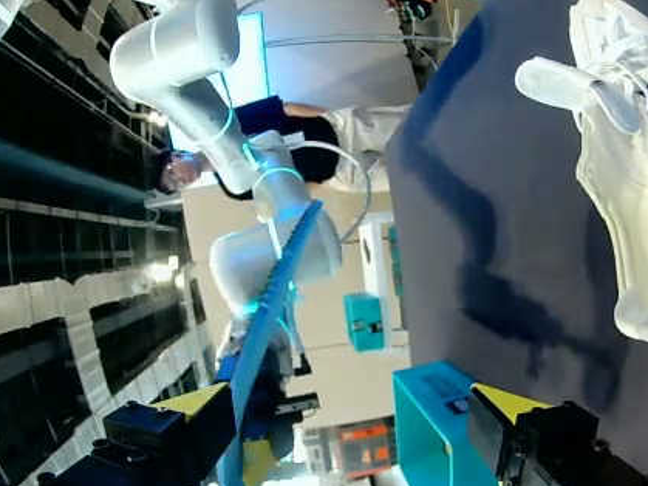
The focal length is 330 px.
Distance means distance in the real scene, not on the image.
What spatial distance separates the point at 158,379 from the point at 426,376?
6114 millimetres

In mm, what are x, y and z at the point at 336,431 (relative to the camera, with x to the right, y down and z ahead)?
(122, 2404, 3706)

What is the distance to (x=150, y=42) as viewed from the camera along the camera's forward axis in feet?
1.088

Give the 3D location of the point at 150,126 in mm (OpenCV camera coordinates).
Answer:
(-3542, -2405, 5696)

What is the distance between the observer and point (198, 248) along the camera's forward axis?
7.426 ft

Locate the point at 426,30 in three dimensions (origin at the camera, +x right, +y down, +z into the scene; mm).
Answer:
(755, -1696, 2092)

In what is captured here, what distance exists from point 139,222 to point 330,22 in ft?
16.640

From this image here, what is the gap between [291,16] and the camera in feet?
7.056

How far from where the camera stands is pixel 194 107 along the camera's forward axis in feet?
1.518

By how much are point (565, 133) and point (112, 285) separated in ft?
18.915

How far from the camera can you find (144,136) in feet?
18.286

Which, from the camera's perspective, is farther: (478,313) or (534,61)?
(478,313)

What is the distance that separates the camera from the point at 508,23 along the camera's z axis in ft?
1.072

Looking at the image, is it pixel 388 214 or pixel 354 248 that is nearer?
pixel 388 214

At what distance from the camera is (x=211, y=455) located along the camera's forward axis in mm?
80

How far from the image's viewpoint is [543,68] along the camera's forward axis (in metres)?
0.127

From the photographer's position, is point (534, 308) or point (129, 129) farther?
point (129, 129)

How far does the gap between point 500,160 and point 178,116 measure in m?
0.506

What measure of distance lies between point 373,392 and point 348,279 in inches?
42.05

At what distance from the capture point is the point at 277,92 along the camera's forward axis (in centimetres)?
220.3

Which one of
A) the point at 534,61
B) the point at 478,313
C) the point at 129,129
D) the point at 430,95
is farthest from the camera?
the point at 129,129

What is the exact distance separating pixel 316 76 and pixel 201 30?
212.6cm

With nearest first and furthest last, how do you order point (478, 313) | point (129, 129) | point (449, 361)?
point (478, 313), point (449, 361), point (129, 129)
